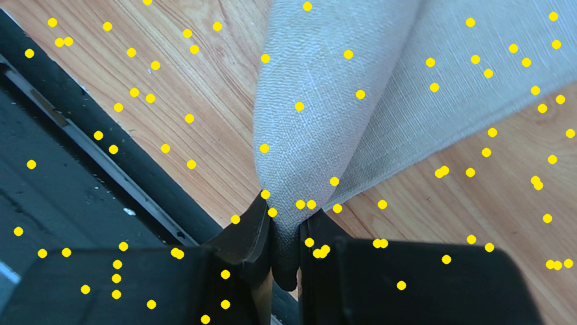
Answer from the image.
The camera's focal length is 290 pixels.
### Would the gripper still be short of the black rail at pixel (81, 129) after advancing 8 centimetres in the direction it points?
No

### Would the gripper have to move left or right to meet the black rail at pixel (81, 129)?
Left

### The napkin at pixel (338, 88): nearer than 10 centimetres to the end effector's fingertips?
Yes

